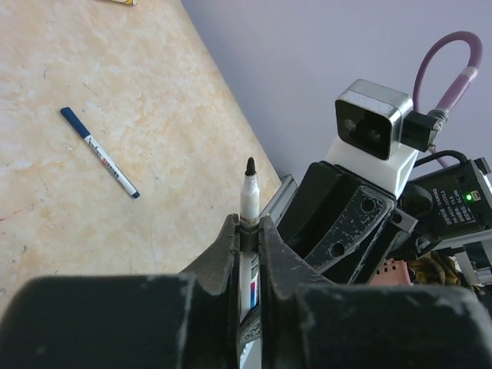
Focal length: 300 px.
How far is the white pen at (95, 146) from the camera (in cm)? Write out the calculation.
True span ≈ 14.0 cm
Endpoints: (63, 108), (137, 197)
Span in the image = √((137 - 63)² + (197 - 108)²) = 116 px
Depth = focal length × true span / span in the image = 300 × 14.0 / 116 = 36.2 cm
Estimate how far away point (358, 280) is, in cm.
21.1
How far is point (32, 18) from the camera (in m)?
0.380
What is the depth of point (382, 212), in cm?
17.7
